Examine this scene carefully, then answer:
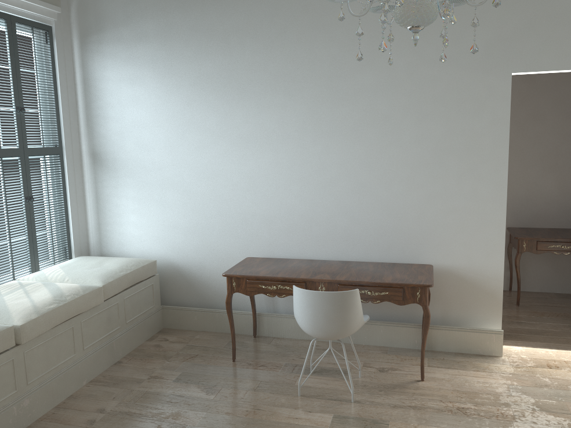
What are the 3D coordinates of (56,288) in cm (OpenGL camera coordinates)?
(-151, -49, -339)

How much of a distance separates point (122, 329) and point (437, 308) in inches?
93.6

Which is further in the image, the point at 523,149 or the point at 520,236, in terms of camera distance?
the point at 523,149

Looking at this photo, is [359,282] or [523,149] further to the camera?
[523,149]

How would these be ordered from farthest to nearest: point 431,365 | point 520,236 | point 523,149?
point 523,149, point 520,236, point 431,365

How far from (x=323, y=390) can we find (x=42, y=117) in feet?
9.82

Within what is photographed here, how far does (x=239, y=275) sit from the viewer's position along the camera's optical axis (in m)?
3.59

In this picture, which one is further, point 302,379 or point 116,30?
point 116,30

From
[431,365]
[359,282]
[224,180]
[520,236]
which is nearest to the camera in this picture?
[359,282]

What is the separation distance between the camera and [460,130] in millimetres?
3655

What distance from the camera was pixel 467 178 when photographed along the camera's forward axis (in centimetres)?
369

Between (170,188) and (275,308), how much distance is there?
134 centimetres

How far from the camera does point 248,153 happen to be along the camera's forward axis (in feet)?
13.5

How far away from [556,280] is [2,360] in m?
4.86

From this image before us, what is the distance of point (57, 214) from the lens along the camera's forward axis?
4.23 m

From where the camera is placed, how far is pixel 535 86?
4938mm

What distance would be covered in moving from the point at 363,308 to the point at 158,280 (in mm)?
1730

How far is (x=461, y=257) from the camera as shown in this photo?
3.78 m

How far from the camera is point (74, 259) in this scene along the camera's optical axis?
427 centimetres

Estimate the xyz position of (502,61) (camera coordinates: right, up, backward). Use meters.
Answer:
(1.48, 1.04, -3.52)

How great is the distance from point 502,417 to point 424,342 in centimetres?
62

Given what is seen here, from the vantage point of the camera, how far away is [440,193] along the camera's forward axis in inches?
148

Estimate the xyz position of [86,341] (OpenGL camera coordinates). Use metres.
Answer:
(-1.34, -0.86, -3.45)
